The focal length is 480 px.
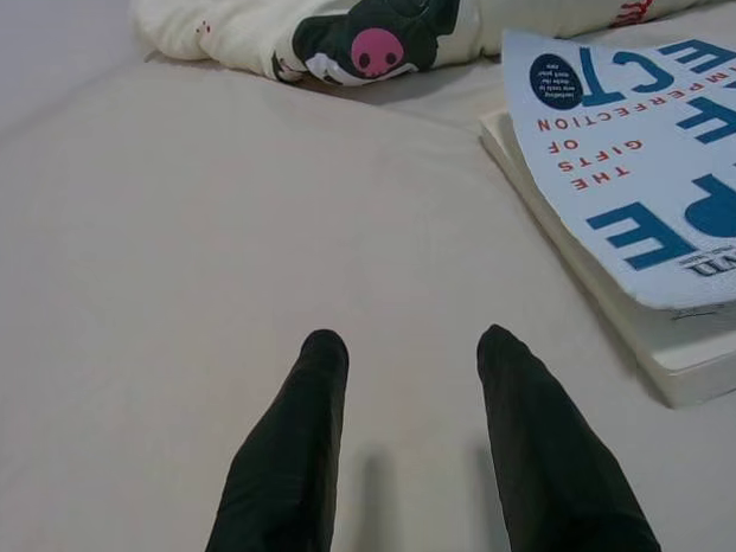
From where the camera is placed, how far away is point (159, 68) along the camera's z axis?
623mm

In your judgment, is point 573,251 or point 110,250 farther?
point 110,250

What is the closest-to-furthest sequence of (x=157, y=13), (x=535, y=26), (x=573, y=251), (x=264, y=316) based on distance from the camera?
(x=573, y=251), (x=264, y=316), (x=535, y=26), (x=157, y=13)

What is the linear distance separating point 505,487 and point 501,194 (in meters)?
0.196

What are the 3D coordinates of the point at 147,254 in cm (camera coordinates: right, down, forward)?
(-14.4, -1.4, 31.9)

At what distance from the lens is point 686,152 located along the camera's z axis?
214mm

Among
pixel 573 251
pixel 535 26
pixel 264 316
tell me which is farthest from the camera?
pixel 535 26

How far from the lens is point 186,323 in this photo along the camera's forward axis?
260mm

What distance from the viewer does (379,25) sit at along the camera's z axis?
326mm

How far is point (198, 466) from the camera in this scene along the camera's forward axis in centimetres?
19.7

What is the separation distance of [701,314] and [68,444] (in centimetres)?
27.2

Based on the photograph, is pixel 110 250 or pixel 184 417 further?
pixel 110 250

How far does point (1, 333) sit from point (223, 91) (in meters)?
0.289

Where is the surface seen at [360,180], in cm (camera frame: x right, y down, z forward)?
(-0.4, -5.9, 30.3)

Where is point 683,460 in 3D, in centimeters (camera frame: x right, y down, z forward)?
(9.9, 5.8, 15.0)

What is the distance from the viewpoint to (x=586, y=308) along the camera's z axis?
0.639 feet

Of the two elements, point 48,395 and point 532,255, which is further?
point 48,395

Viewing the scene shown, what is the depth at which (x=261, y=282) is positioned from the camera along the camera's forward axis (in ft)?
0.868

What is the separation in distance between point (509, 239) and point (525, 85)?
89mm

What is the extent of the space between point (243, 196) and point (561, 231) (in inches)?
8.26

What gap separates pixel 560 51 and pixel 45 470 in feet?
1.091

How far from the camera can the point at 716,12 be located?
12.20 inches

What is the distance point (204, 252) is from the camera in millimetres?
300
